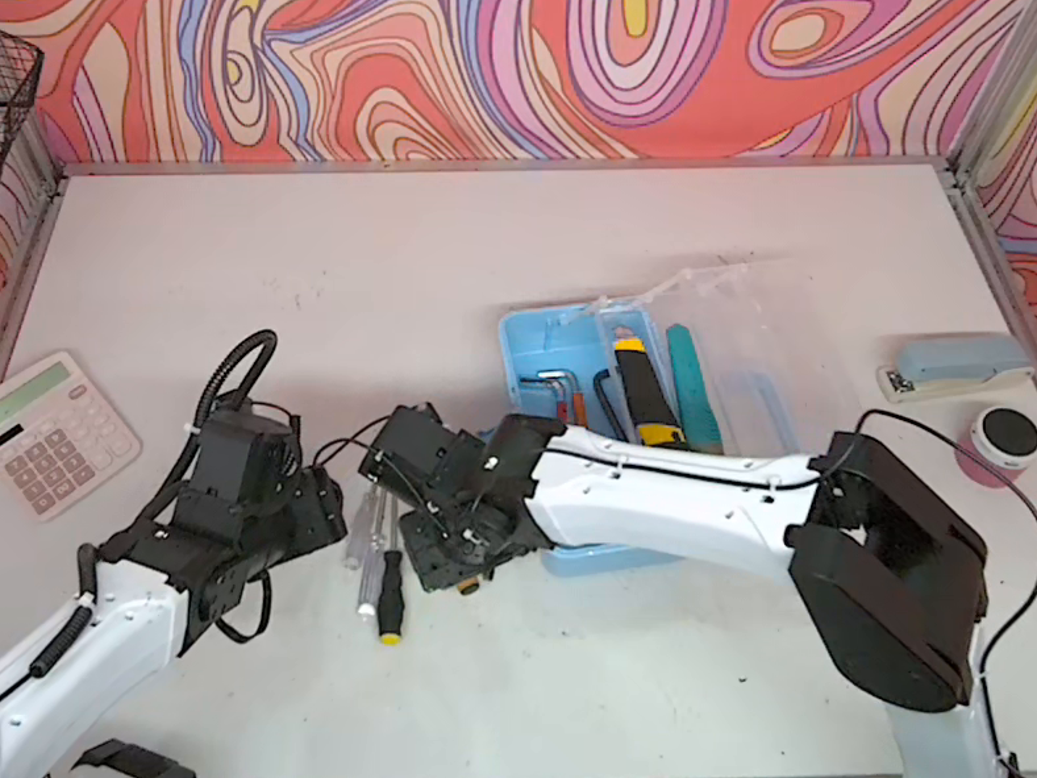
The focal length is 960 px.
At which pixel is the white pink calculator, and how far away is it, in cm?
(57, 436), 96.5 cm
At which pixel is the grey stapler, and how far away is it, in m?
(931, 365), 0.984 m
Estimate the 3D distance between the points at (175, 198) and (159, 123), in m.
0.104
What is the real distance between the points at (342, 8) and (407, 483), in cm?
62.5
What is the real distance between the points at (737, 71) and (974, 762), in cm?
80.1
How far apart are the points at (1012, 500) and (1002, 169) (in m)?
0.837
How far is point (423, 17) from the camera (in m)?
1.126
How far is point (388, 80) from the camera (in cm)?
118.5
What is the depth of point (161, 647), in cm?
58.4
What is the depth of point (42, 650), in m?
0.512
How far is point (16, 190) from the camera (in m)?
1.219
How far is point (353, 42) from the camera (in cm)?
115.2
